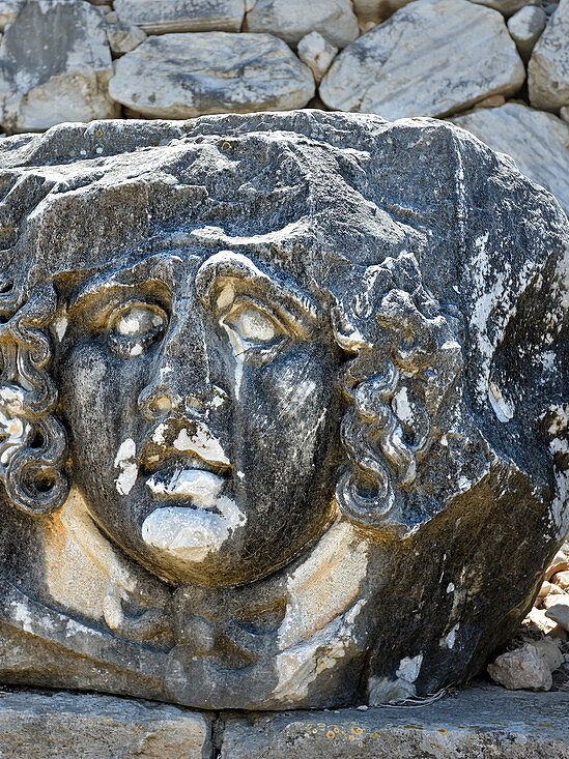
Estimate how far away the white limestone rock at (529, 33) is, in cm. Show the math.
Opposite edges: (526, 6), (526, 60)
True size ≈ 25.6 cm
Size in pixels = 60 − 6 = 54 px
Focal length ≈ 1060 px
Depth = focal length × true size ÷ size in pixels = 1060 × 25.6 ÷ 54 = 502.5 cm
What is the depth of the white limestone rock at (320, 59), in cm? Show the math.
Opposite edges: (299, 41), (329, 67)
True size ≈ 19.5 cm
Size in pixels = √((329 − 299)² + (67 − 41)²) = 40 px
Depth = focal length × true size ÷ size in pixels = 1060 × 19.5 ÷ 40 = 516.8 cm
